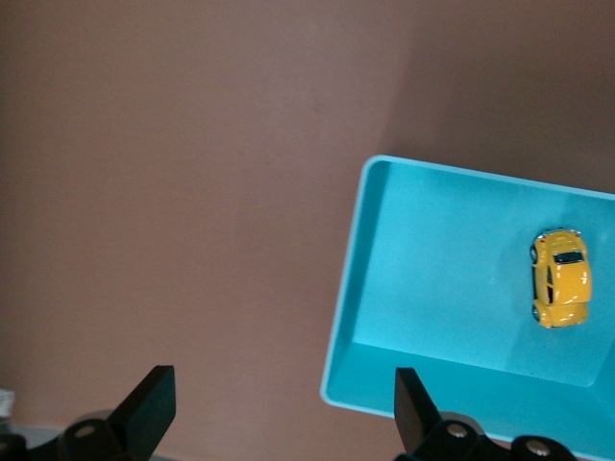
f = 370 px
fingertips to the yellow beetle car, full move in tool frame pls
[1] left: 10 in, up: 1 in, forward: 7 in
[2] right: 10 in, down: 1 in, forward: 7 in
[3] right: 10 in, up: 1 in, forward: 7 in
[4] left: 10 in, down: 1 in, forward: 7 in
[3] right: 10 in, up: 1 in, forward: 7 in
Work out how far the gripper fingertips are from the teal bin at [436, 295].
[1] 11 in
[2] 3 in
[3] 6 in
[4] 1 in
[1] 11 in
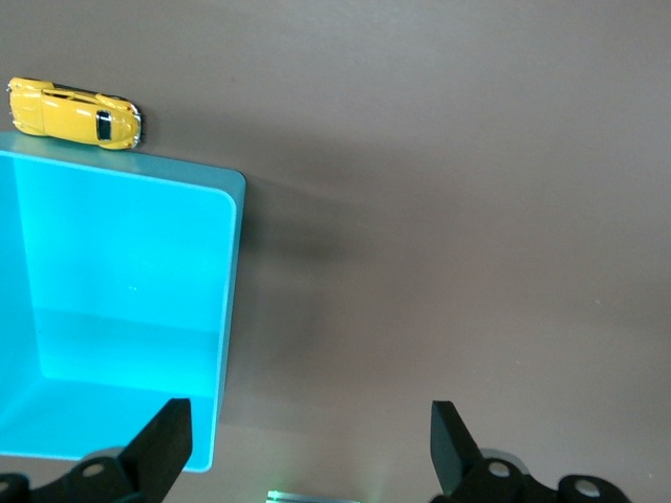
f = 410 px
fingertips to the teal bin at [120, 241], full move in tool frame pls
[1] right: 9 in, up: 2 in, forward: 11 in
[2] right: 9 in, down: 2 in, forward: 11 in
[3] left: 9 in, up: 2 in, forward: 11 in
[4] left: 9 in, down: 2 in, forward: 11 in
[3] left: 9 in, up: 2 in, forward: 11 in
Work out how far the gripper fingertips are from the yellow beetle car.
[1] 14 in
[2] 5 in
[3] 8 in
[1] 14 in
